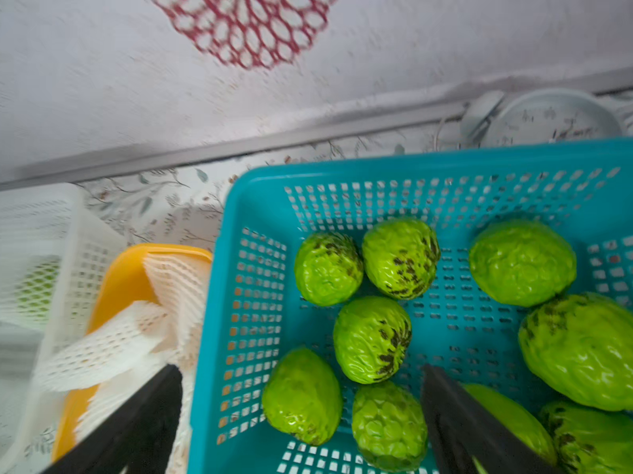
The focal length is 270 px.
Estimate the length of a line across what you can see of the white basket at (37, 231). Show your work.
Real span ~ 26.4 cm
Opposite edges: (25, 189), (25, 445)
Span in pixels = 445 - 189 = 256 px
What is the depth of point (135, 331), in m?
0.236
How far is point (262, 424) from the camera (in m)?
0.251
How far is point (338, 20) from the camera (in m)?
0.269
